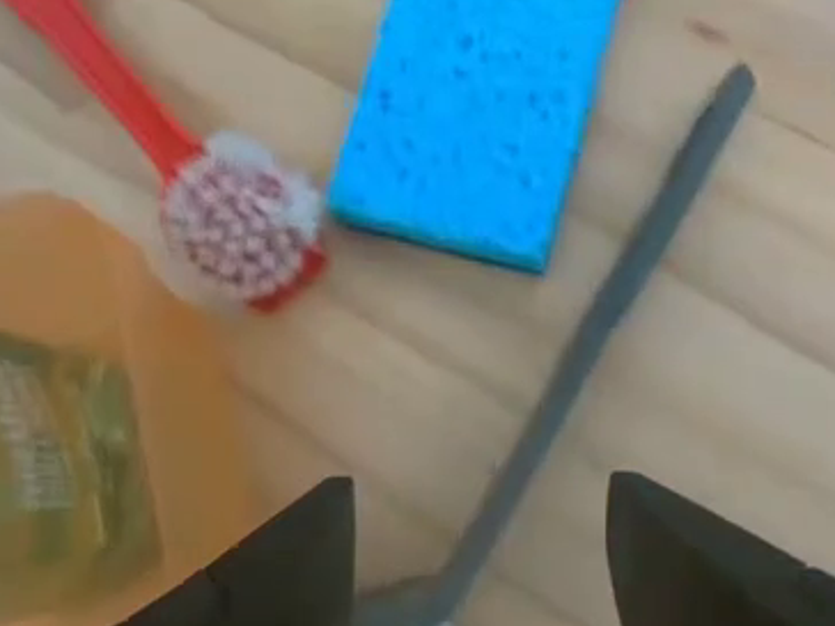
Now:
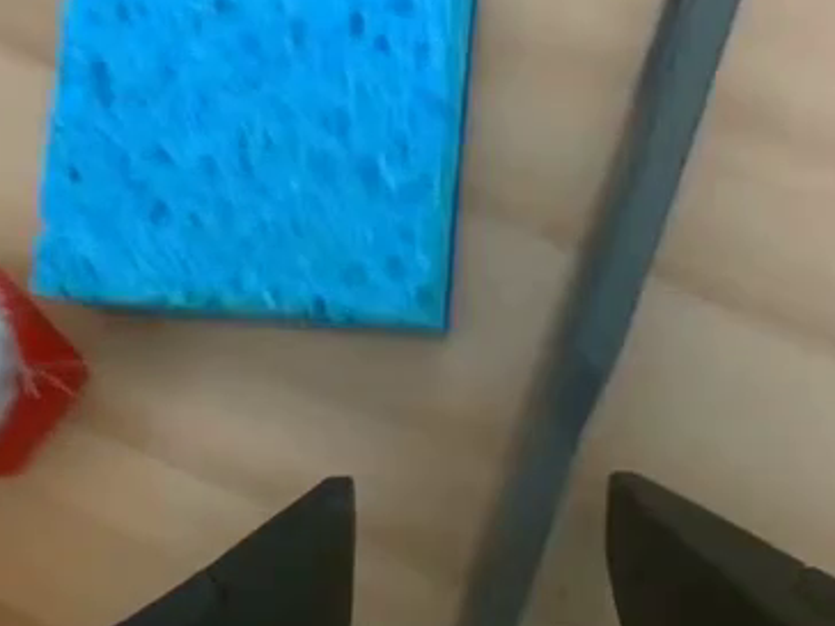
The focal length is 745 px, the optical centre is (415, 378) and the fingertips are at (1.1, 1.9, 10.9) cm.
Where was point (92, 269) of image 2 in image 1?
[363, 200]
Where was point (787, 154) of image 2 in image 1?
[746, 214]
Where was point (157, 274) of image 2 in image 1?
[399, 208]
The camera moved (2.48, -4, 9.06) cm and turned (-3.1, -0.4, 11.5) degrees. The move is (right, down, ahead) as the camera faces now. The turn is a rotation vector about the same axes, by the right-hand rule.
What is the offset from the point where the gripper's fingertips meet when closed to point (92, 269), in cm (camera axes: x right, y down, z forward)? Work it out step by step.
Same point in image 1: (363, 200)
Lens distortion: small
Without the rotation = (363, 200) rotated by (3.1, 0.4, -11.5) degrees = (329, 171)
Shift in x = 329 - 92 = 237 px
Pixels from centre = 329 - 415 = -86 px
Depth = (focal length * move right - pixels from centre * move ahead) / shift = (745 * 2.48 - (-86) * 9.06) / 237 = (1847.6 - (-779.16)) / 237 = 2626.76 / 237 = 11.1 cm
Right of the camera = (x - centre x) * depth / focal length = (92 - 415) * 11.1 / 745 = -4.8 cm
Down from the camera = (y - centre y) * depth / focal length = (269 - 378) * 11.1 / 745 = -1.6 cm
Offset = (right, down, depth) - fingertips = (-4.8, -1.6, 11.1) - (1.1, 1.9, 10.9) = (-5.9, -3.5, 0.2) cm
Would the fingertips close on that exact spot? no
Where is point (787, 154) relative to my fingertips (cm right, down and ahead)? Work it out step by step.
Same point in image 1: (746, 214)
Lens distortion: small
Without the rotation = (746, 214) rotated by (3.1, 0.4, -11.5) degrees = (713, 106)
Shift in x = 713 - 787 = -74 px
Pixels from centre = 713 - 415 = 298 px
Depth = (focal length * move right - pixels from centre * move ahead) / shift = (745 * 2.48 - 298 * 9.06) / (-74) = (1847.6 - 2699.88) / (-74) = -852.28 / (-74) = 11.5 cm
Right of the camera = (x - centre x) * depth / focal length = (787 - 415) * 11.5 / 745 = 5.7 cm
Down from the camera = (y - centre y) * depth / focal length = (154 - 378) * 11.5 / 745 = -3.5 cm
Offset = (right, down, depth) - fingertips = (5.7, -3.5, 11.5) - (1.1, 1.9, 10.9) = (4.6, -5.4, 0.6) cm
Would the fingertips close on that exact spot? no
